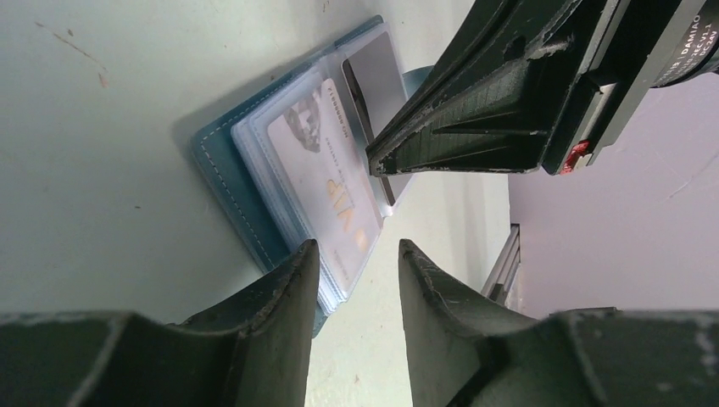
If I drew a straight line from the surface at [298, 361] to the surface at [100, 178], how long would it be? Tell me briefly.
Around 2.8 in, point to point.
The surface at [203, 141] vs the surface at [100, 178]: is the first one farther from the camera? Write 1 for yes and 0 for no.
1
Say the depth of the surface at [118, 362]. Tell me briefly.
1.3 in.
